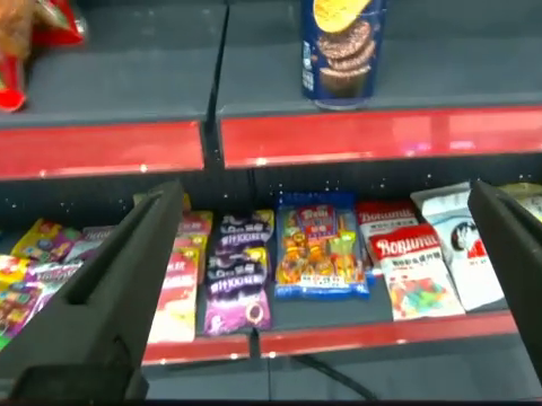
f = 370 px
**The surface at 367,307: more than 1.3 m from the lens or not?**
no

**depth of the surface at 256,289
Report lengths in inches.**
25.4 in

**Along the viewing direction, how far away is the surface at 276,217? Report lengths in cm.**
74.2 cm

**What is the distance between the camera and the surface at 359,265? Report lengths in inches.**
25.6 in

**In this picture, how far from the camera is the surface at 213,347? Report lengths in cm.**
61.3 cm

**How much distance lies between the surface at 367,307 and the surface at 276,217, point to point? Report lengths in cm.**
24.5 cm

